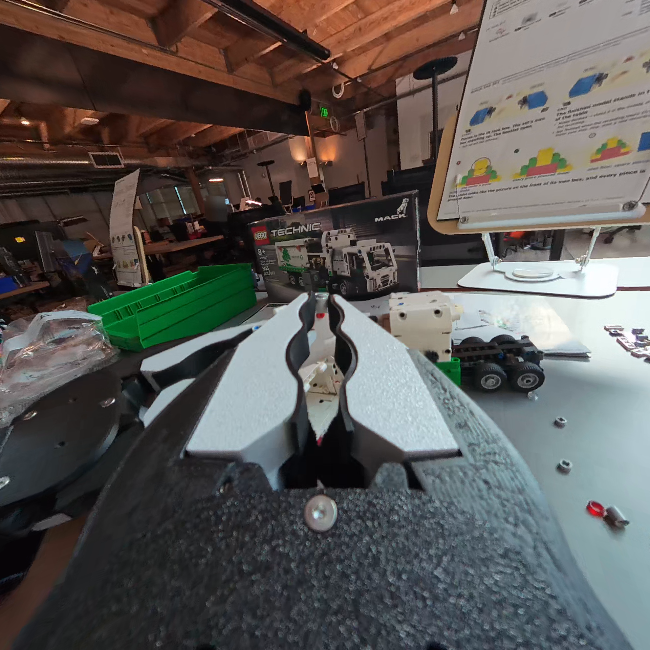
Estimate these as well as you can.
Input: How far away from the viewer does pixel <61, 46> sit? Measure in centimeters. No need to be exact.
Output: 301 cm, roughly.
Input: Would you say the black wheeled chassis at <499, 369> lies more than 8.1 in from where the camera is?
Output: yep
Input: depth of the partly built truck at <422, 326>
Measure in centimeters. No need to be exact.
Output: Around 26 cm.
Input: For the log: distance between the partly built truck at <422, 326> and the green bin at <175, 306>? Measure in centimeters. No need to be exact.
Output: I'd say 45 cm.
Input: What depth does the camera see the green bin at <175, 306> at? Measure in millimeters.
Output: Around 510 mm.
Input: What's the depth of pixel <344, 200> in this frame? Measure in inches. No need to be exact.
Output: Estimated at 121 in.
